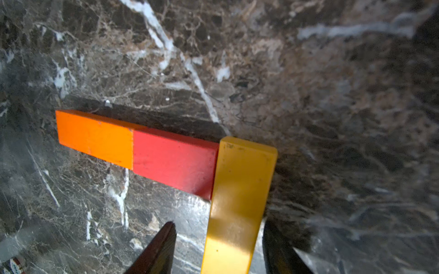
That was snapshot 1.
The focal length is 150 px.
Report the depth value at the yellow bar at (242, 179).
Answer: about 0.081 metres
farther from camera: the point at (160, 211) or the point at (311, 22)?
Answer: the point at (160, 211)
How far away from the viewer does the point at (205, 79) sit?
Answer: about 0.094 metres
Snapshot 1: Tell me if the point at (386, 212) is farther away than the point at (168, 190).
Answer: no
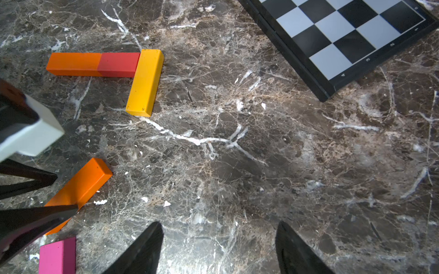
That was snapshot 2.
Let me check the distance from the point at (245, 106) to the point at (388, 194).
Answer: about 0.177 metres
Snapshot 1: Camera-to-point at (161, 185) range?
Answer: about 0.122 metres
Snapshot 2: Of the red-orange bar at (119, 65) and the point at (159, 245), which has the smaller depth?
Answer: the point at (159, 245)
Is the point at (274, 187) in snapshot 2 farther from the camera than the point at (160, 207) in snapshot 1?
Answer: yes
